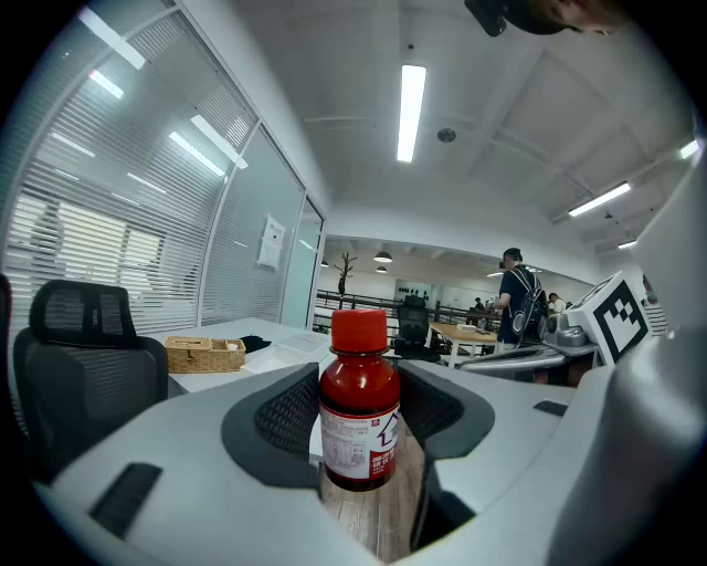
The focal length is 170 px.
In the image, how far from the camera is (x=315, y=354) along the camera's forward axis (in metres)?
0.724

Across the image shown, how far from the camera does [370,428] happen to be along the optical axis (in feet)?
0.222

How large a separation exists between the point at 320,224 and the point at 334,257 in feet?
6.377

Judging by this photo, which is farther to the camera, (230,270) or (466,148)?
(466,148)

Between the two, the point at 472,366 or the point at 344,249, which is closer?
the point at 472,366

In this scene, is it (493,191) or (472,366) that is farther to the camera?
(493,191)

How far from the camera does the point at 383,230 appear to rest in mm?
2877

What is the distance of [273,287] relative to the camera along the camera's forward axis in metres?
1.665

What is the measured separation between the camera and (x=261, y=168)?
44.90 inches

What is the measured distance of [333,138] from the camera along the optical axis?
219.8 centimetres

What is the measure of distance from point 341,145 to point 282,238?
1999 mm

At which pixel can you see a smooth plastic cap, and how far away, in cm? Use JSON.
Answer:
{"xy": [360, 329], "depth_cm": 7.7}

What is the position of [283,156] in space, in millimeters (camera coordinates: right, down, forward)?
(-702, -1254, 1356)

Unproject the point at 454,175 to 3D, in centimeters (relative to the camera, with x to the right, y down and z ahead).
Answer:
(187.3, -201.1, 253.5)

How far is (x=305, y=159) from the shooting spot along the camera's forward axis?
5.901ft

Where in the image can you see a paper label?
[356, 447]

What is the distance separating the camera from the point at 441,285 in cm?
454.5

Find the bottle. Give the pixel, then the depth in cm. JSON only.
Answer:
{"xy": [360, 405], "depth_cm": 7.0}

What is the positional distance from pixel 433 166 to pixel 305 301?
325.4 centimetres

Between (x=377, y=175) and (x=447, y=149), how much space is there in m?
1.393
